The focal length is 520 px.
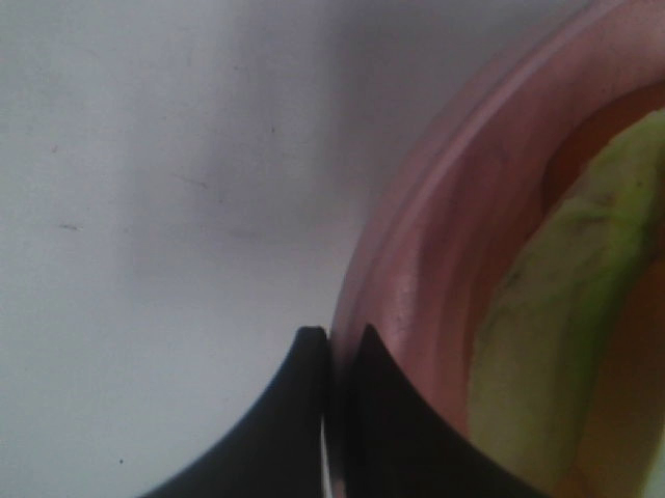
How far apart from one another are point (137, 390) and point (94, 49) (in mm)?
123

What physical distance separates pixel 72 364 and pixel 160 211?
66 millimetres

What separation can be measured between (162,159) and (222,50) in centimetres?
4.2

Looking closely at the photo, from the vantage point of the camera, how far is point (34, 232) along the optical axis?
0.567 feet

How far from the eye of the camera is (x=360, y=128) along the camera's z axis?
191 millimetres

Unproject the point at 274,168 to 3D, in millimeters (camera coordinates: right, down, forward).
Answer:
(-21, -22, 187)

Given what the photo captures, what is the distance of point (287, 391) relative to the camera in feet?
0.284

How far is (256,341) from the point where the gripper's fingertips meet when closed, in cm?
9.2

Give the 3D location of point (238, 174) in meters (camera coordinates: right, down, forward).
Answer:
(-0.034, -0.019, 0.185)

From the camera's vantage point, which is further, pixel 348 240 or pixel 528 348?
pixel 348 240

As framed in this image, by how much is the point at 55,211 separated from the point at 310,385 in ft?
0.410

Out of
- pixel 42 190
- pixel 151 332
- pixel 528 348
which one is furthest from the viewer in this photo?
pixel 151 332

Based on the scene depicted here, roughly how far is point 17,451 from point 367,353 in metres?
0.165

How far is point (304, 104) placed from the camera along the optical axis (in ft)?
0.602

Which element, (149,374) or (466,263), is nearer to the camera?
(466,263)

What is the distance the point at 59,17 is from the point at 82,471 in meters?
0.165

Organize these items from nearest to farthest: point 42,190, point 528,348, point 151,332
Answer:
point 528,348, point 42,190, point 151,332

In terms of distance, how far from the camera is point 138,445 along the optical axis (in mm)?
206

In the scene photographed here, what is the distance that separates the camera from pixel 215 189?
0.604 ft

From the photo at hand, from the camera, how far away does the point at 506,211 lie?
127 mm

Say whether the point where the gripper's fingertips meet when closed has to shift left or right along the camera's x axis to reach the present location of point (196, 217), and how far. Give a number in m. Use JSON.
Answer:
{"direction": "left", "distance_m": 0.049}

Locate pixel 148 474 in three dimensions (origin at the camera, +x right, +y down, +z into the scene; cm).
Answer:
(-7.4, 9.9, 21.1)

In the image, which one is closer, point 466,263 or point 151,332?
point 466,263

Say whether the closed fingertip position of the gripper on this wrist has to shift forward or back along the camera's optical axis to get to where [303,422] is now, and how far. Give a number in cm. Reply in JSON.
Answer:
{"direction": "back", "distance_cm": 4.2}

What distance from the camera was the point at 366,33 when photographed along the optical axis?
182 mm

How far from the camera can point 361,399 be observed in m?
0.086

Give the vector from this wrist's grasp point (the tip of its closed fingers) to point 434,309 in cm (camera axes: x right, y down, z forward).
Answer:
(2.6, -1.1, 1.0)
